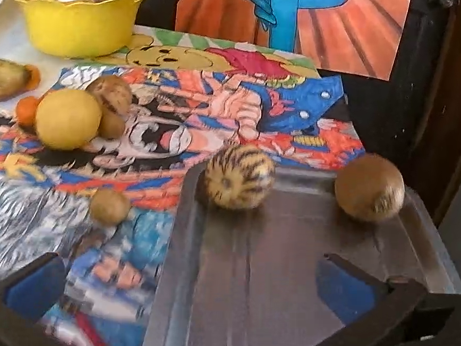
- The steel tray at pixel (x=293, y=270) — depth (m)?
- 0.248 m from the camera.
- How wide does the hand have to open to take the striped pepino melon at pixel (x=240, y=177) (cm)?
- Looks like 5.3 cm.
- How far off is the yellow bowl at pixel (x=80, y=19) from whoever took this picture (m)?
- The depth is 0.505 m.
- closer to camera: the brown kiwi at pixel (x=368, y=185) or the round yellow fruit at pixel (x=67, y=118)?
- the brown kiwi
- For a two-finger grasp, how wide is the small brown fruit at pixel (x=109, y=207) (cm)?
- Looks like 2.8 cm.
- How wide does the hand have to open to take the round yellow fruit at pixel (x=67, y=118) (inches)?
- About 2.4 in.
